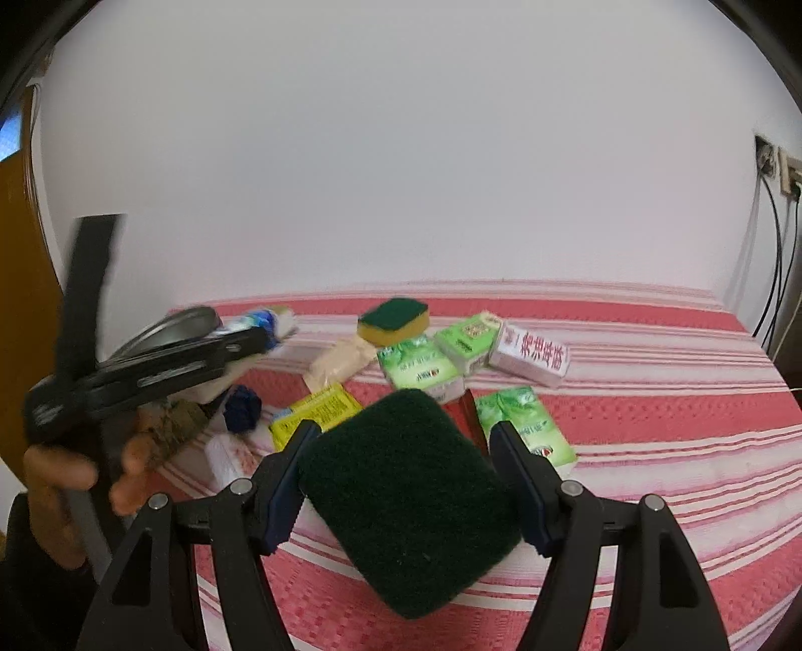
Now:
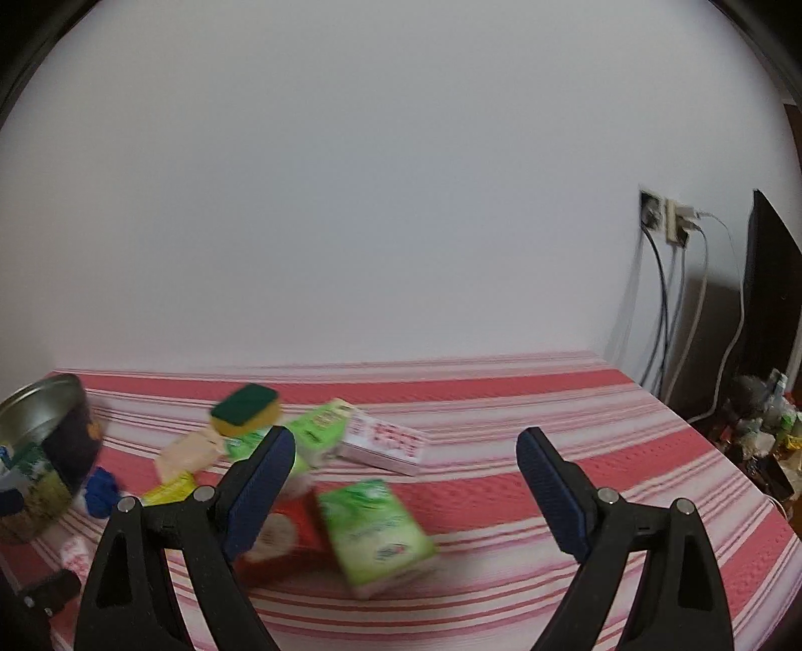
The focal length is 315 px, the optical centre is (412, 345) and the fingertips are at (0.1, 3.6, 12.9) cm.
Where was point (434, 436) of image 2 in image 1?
[575, 354]
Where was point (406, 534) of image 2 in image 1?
[552, 440]
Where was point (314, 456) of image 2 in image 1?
[467, 364]
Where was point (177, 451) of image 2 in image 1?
[325, 363]
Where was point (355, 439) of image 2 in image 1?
[506, 348]
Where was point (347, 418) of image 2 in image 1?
[498, 329]
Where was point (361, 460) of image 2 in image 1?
[509, 369]
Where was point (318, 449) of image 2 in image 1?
[470, 357]
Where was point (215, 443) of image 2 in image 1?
[365, 351]
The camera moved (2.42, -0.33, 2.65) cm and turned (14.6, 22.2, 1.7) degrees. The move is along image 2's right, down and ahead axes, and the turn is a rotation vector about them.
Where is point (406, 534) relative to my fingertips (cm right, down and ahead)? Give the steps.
Same point in image 1: (552, 440)
Lens distortion: too large to triangulate
Depth ≈ 17.0 cm
Right of the camera ≈ -0.3 cm
Down from the camera ≈ 11.8 cm
From the fingertips = (right, down, depth) - fingertips = (-0.3, 11.8, 17.0) - (0.1, 3.6, 12.9) = (-0.4, 8.2, 4.1) cm
Between the fingers? no
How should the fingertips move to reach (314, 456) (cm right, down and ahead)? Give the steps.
Same point in image 1: (467, 364)
Lens distortion: too large to triangulate
Depth ≈ 23.5 cm
Right of the camera ≈ -7.9 cm
Down from the camera ≈ 9.0 cm
From the fingertips = (right, down, depth) - fingertips = (-7.9, 9.0, 23.5) - (0.1, 3.6, 12.9) = (-8.0, 5.4, 10.6) cm
Between the fingers? no
